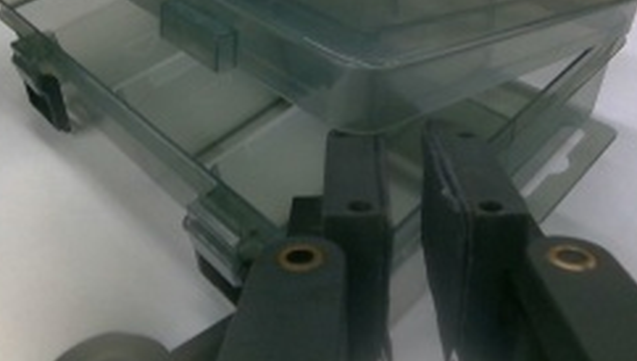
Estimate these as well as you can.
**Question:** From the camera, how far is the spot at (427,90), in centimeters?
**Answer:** It's roughly 10.6 centimeters from the lens.

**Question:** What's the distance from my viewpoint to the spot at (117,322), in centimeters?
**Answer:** Close to 16.7 centimeters.

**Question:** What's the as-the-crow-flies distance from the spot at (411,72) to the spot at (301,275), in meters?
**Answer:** I get 0.045 meters.

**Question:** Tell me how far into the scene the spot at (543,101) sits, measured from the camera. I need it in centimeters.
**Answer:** I'd estimate 14.5 centimeters.

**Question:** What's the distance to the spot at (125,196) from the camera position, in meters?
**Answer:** The spot at (125,196) sits about 0.200 meters away.

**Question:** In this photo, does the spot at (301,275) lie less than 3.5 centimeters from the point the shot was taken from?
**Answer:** No.

